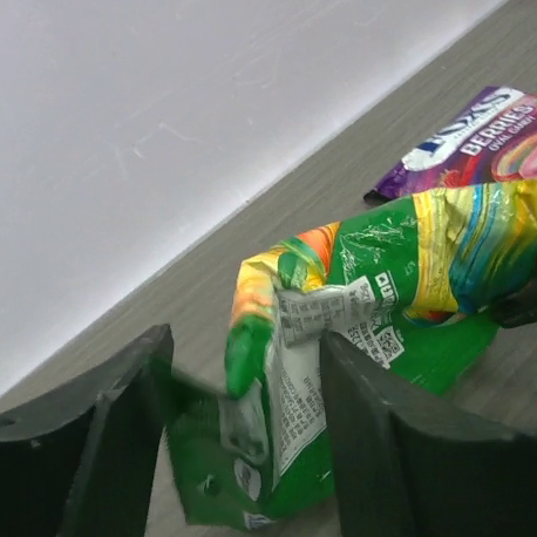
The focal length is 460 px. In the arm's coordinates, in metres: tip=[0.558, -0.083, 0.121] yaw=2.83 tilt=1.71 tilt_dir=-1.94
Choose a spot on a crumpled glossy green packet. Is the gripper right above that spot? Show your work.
Crumpled glossy green packet: at (380, 252)
Where the gripper would land: (329, 468)
Gap right in the image ≈ 0.049 m
Gap up in the image ≈ 0.016 m
Image right, in the arm's axes = (cos(yaw), sin(yaw)) = (cos(2.83), sin(2.83)) = (-0.952, 0.307)
Image up, in the arm's axes = (-sin(yaw), cos(yaw)) = (-0.307, -0.952)
Move = gap right · image right + gap up · image up = 0.049 · (-0.952, 0.307) + 0.016 · (-0.307, -0.952) = (-0.052, 0.000) m
Goal = tip + move = (0.558, -0.083) + (-0.052, 0.000) = (0.506, -0.083) m
Distance to move = √((-0.052)² + 0.000²) = 0.052 m
Lined up (within 0.02 m)? 0.052 ≥ 0.02, so no
